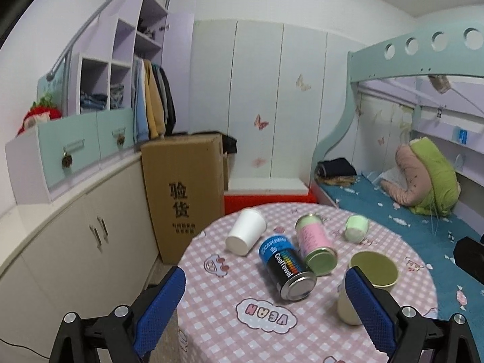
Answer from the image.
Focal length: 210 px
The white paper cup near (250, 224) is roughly 6 centimeters across.
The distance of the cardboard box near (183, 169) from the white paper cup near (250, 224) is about 78 centimeters.
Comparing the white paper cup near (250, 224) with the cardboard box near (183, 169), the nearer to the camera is the white paper cup.
